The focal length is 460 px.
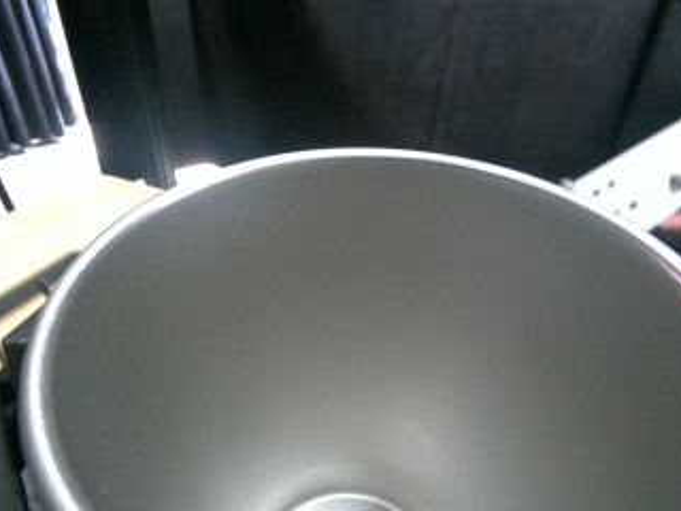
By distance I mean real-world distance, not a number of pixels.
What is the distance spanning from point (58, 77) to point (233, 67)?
3.775 ft

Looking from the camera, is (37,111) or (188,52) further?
(37,111)

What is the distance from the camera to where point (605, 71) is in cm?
91.4

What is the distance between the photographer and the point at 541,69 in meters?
0.957

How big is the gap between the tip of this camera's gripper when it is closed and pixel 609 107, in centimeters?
102.1

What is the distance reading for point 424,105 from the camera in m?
1.100

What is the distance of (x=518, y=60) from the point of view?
0.968 m

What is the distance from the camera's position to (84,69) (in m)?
1.158

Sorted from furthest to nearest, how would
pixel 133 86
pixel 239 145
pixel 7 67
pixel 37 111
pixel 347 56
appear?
1. pixel 37 111
2. pixel 7 67
3. pixel 239 145
4. pixel 133 86
5. pixel 347 56

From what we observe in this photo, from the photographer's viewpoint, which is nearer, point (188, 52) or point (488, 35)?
point (488, 35)

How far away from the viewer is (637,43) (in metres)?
0.875

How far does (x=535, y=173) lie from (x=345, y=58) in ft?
1.702

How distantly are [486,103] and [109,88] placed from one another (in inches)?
37.91

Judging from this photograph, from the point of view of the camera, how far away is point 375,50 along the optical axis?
1.084 meters

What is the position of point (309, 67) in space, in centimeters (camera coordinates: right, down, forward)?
(-8.1, -48.4, 118.1)

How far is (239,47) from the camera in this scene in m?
1.249

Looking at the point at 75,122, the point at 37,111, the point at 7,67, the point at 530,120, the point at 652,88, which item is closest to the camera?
the point at 652,88

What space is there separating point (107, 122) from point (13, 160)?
40.29 inches

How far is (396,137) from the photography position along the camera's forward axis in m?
1.170

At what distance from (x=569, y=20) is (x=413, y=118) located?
1.185 ft

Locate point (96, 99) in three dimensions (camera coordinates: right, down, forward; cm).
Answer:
(-66.2, -42.5, 120.5)

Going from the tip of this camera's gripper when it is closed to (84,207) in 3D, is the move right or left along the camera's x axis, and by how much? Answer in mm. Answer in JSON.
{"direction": "left", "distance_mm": 255}

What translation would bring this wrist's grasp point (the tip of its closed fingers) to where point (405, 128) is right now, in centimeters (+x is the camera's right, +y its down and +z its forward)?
(15.6, -31.9, 103.6)

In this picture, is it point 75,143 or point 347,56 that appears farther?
point 75,143

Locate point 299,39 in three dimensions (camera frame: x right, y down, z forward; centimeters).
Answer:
(-10.6, -54.4, 115.4)

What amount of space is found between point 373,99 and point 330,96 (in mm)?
119
